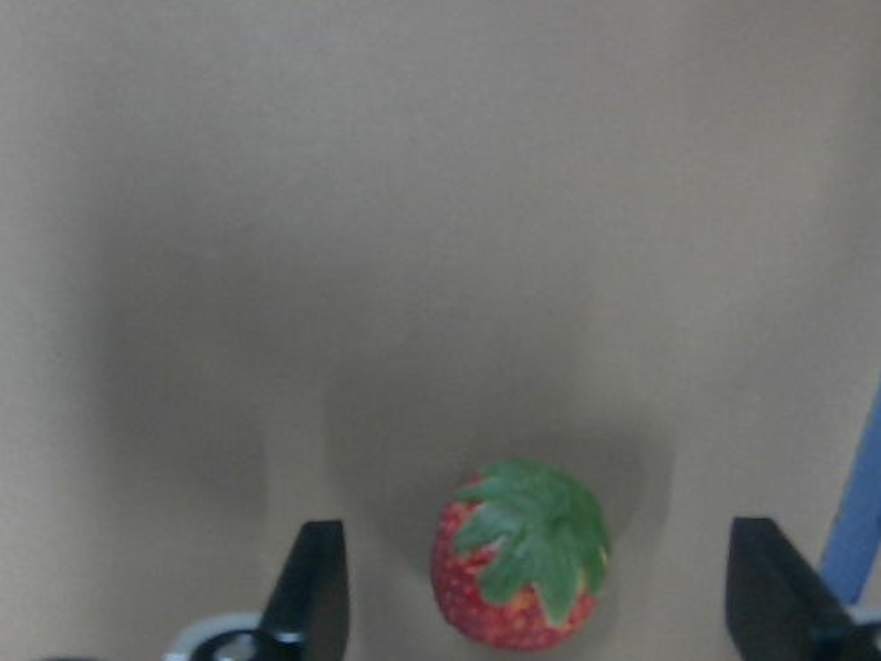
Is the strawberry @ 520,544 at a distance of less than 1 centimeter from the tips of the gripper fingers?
No.

